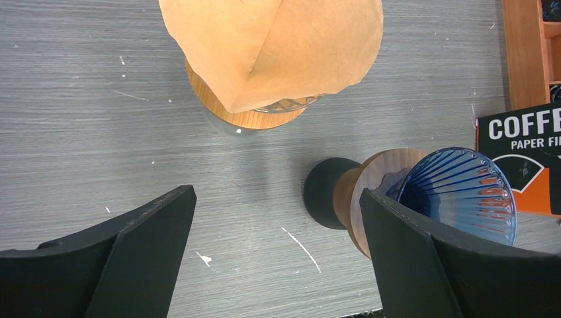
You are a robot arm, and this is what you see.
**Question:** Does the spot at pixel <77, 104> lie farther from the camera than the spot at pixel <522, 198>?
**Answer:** No.

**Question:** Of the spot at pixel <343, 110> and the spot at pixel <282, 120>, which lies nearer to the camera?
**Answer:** That's the spot at pixel <282, 120>.

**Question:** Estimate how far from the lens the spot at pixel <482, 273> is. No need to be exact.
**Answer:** Around 6 cm.

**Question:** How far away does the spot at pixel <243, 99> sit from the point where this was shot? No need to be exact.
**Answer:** The depth is 13 cm.

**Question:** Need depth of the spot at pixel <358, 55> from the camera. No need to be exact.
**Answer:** Depth: 15 cm.

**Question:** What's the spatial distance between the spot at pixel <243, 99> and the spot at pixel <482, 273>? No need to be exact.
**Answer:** It's about 11 cm.

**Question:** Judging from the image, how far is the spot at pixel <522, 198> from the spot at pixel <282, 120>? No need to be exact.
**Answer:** Somewhere around 35 cm.

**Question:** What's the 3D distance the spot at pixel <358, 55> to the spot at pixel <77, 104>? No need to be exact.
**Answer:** Looks like 31 cm.

